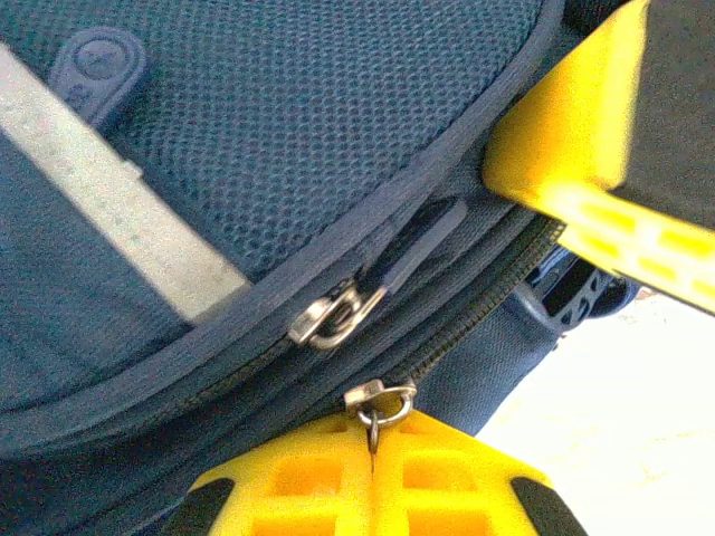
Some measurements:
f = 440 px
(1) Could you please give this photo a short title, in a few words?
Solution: Yellow gripper at a blue bag's zippers
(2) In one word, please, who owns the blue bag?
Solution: Unknown
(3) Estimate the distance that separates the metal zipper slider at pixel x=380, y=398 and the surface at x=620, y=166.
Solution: 5.5 centimetres
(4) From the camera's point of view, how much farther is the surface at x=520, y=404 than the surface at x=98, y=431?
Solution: 13.6 centimetres
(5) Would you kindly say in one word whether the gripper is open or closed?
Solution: Open
